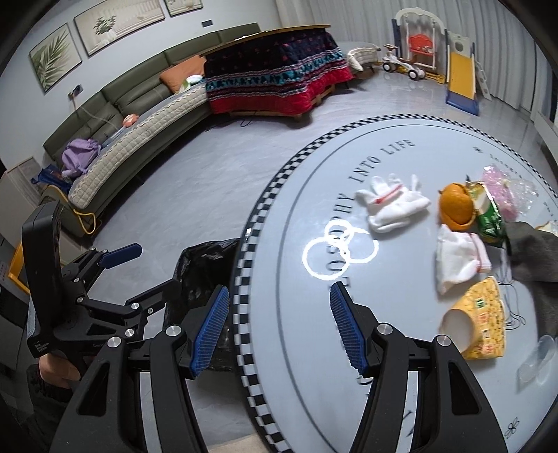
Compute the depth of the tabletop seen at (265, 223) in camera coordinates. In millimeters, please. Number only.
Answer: 303
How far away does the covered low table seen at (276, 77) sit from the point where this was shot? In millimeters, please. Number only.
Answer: 1041
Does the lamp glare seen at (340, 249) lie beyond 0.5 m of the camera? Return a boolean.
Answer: false
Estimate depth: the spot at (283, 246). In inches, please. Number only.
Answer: 10.8
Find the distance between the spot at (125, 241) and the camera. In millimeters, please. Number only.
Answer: 1069
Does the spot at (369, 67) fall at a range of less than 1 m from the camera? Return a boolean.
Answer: false
